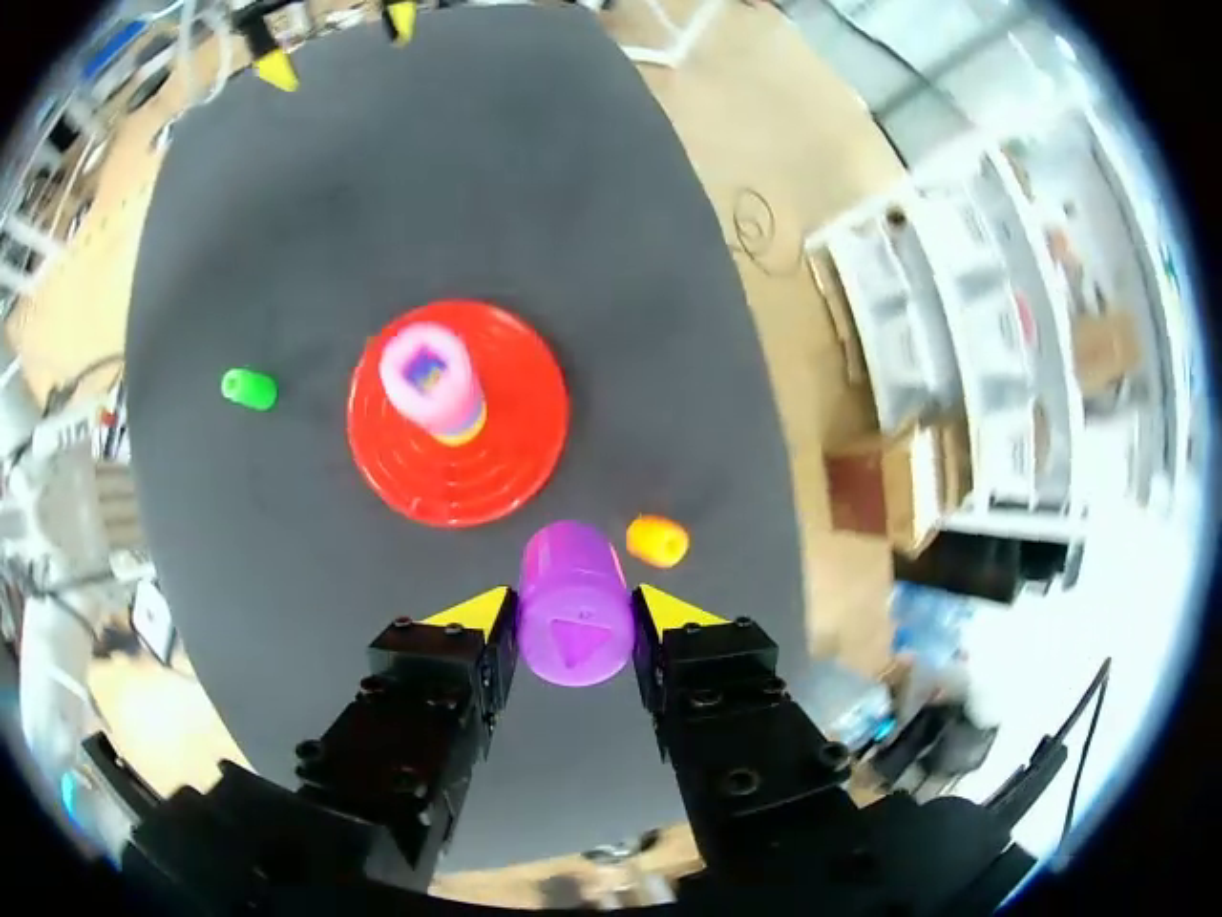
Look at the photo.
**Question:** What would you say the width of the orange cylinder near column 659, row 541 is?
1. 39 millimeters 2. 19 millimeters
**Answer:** 1

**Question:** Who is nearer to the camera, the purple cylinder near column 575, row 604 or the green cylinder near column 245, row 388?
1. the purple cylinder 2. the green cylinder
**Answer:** 1

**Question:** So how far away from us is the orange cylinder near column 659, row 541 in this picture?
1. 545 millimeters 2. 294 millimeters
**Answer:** 2

